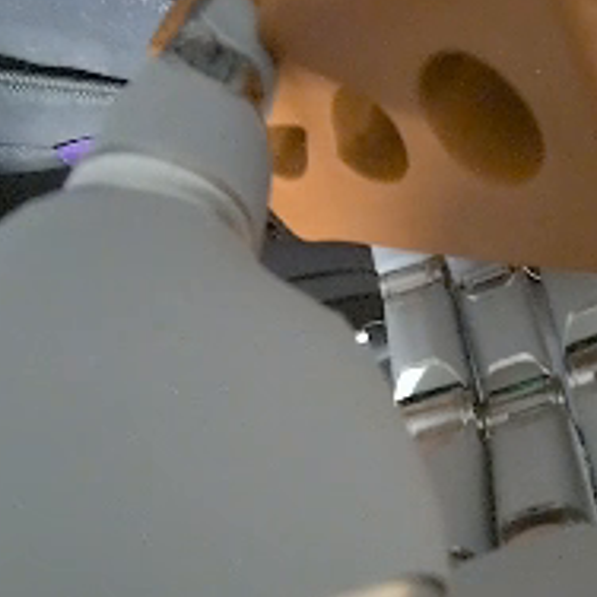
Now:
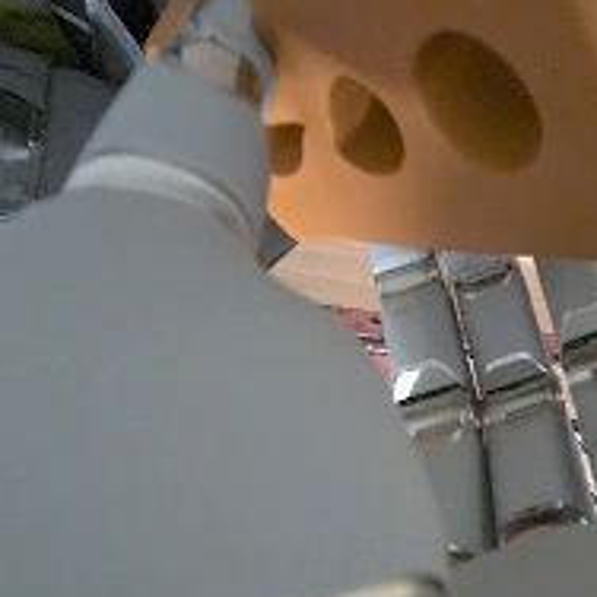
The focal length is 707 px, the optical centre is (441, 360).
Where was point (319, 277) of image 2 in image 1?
hidden
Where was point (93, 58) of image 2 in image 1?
hidden
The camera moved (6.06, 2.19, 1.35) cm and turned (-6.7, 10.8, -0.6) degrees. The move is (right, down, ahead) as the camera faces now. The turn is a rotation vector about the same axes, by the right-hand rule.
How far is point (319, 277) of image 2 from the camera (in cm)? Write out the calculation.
In image 1: hidden, so can't triangulate
Depth by eye ≈ 68.4 cm
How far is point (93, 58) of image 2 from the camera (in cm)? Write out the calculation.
In image 1: hidden, so can't triangulate
Depth by eye ≈ 31.2 cm
